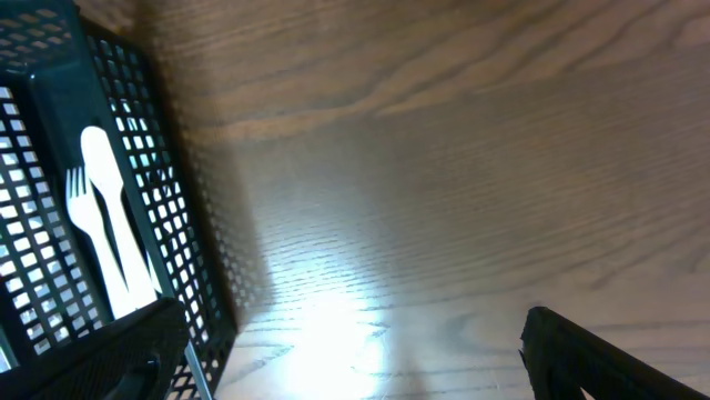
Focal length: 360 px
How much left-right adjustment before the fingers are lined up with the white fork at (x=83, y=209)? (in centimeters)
22.2 centimetres left or so.
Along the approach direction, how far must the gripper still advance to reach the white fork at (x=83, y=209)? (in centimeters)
19.0 centimetres.
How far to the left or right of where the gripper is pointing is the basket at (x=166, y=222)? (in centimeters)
Roughly 13.0 centimetres left for the basket at (x=166, y=222).
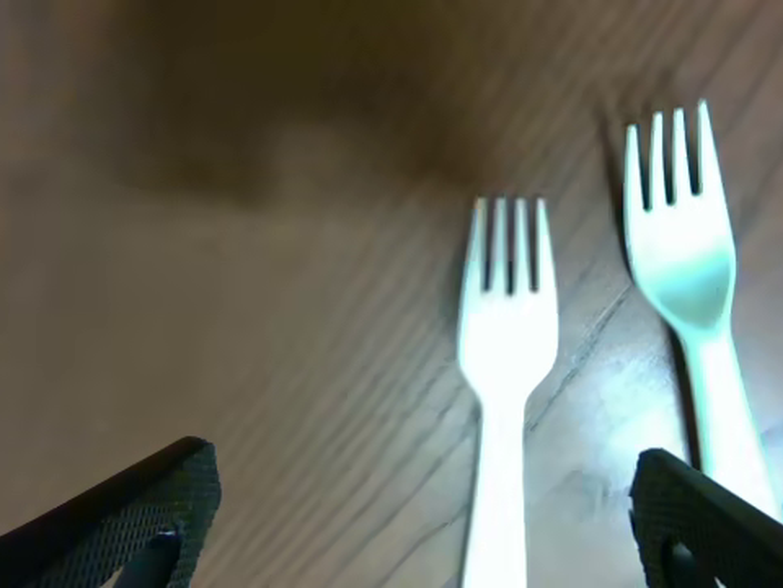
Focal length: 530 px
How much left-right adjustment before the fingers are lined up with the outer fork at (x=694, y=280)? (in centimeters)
7.1 centimetres right or so.
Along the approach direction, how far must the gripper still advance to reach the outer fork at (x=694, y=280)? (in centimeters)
5.5 centimetres.
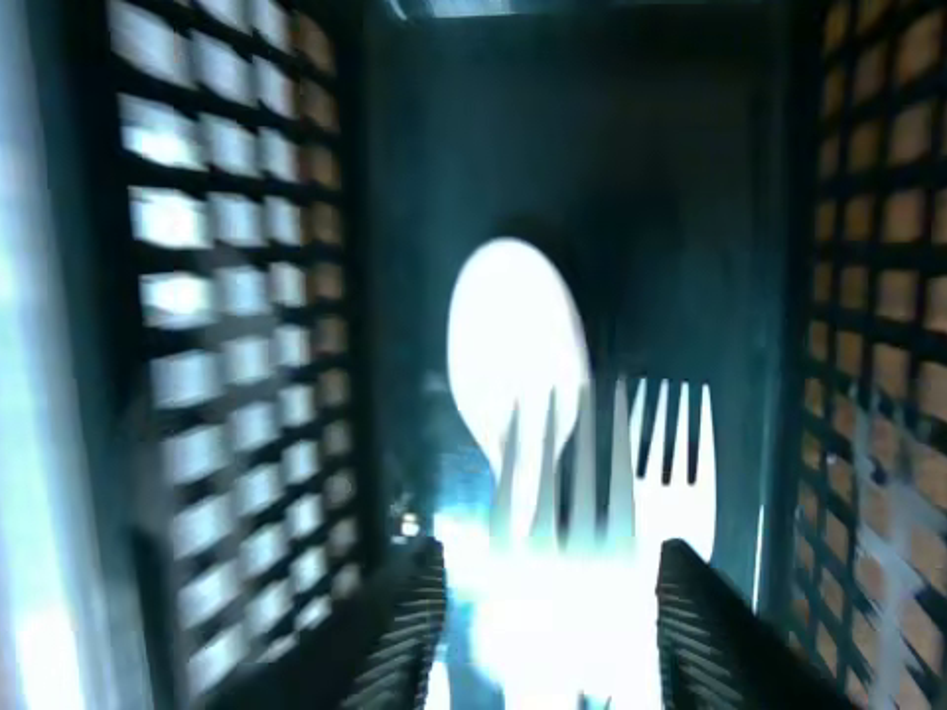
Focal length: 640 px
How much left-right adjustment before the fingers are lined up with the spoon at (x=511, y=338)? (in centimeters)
0.9 centimetres left or so.
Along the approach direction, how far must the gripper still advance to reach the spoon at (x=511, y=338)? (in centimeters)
7.2 centimetres.
